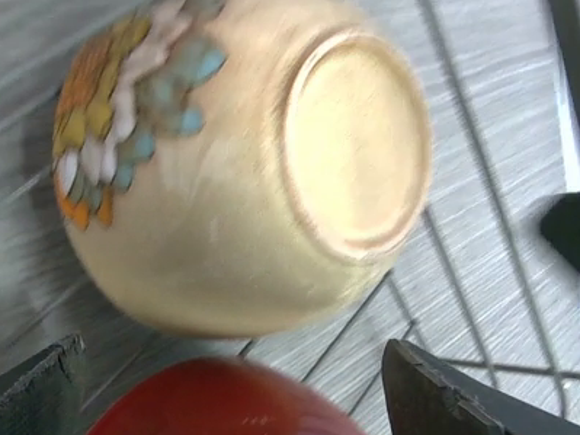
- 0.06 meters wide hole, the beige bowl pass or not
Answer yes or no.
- No.
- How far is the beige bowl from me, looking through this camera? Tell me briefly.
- 0.126 meters from the camera.
